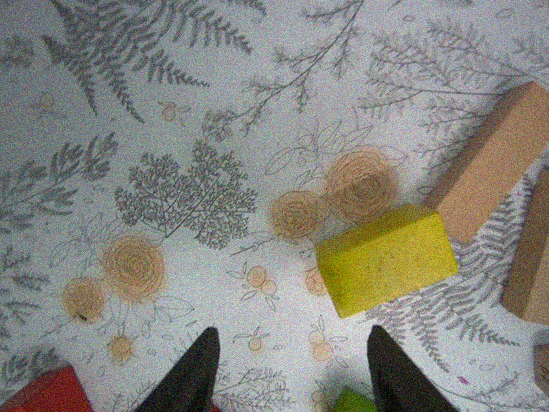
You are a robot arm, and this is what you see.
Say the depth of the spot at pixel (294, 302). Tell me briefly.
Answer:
The spot at pixel (294, 302) sits 5.7in from the camera.
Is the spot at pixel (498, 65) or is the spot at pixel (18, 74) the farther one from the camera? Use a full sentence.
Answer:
Depth comparison of the spot at pixel (498, 65) and the spot at pixel (18, 74): the farther is the spot at pixel (18, 74).
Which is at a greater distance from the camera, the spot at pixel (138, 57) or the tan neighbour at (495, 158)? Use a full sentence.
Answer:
Measured from the camera, the farther of the spot at pixel (138, 57) and the tan neighbour at (495, 158) is the spot at pixel (138, 57).
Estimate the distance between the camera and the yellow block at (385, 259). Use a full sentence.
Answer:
The yellow block at (385, 259) has a depth from the camera of 4.2in.
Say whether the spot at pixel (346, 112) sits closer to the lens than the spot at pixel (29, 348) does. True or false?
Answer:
true
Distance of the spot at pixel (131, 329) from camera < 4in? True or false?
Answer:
false
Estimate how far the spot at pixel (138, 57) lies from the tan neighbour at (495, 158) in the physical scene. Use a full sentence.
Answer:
A straight line from the tan neighbour at (495, 158) to the spot at pixel (138, 57) would be 7.7in long.
